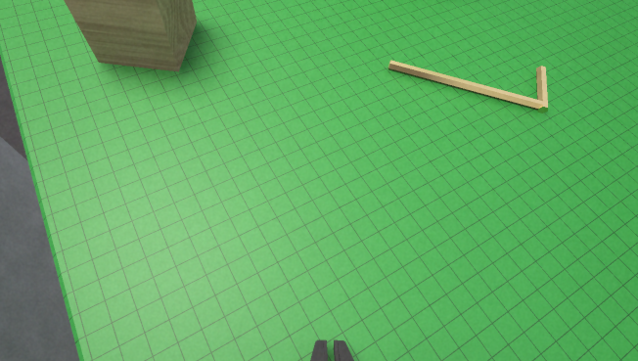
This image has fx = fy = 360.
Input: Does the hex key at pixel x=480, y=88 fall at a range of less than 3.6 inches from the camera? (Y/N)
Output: N
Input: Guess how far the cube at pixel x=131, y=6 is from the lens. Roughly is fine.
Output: Its depth is about 6 inches.
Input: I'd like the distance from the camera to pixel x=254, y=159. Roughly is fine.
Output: Estimated at 6 inches.
